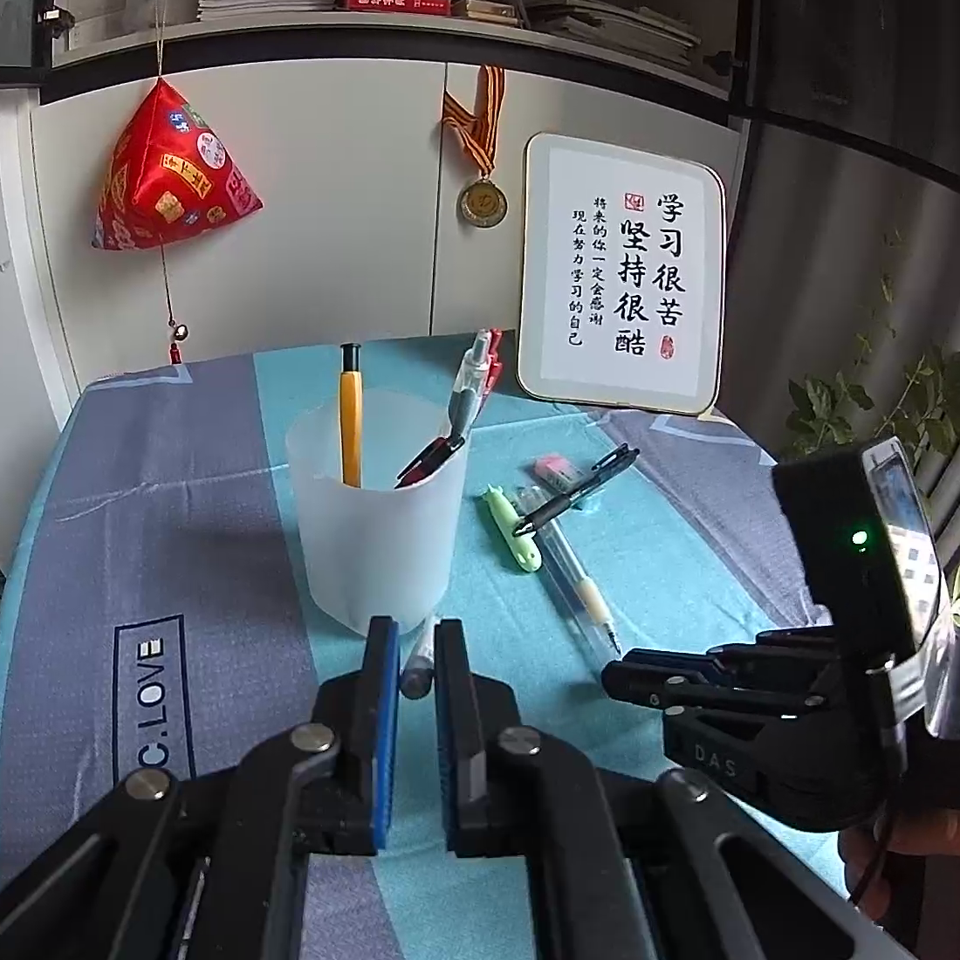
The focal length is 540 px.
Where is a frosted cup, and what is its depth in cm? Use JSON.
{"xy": [378, 545], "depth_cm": 21.4}
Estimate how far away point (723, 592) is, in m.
0.282
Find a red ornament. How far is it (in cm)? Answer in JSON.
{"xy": [174, 183], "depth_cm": 41.0}
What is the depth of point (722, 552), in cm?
30.8
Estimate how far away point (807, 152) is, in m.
0.565
